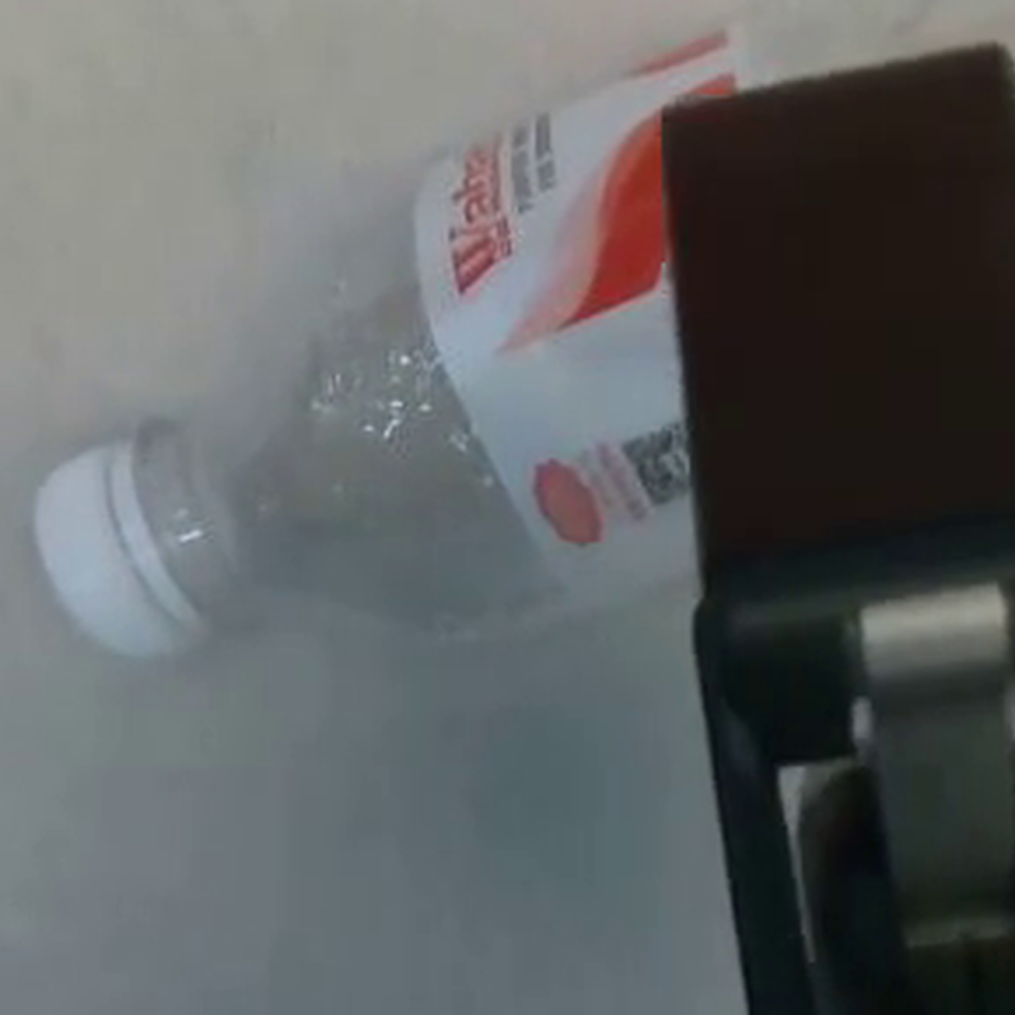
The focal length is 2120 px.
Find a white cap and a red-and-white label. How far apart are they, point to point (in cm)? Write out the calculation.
White cap: at (120, 593), depth ≈ 30.6 cm
Red-and-white label: at (540, 222), depth ≈ 26.7 cm
Offset across the image ≈ 7.5 cm
Depth offset = 30.6 - 26.7 = 3.9 cm
Distance = √(offset across the image² + depth offset²) = √(7.5² + 3.9²) = 8.5 cm
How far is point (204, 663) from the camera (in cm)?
36.8
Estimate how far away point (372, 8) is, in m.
0.30
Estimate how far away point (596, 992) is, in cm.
42.1
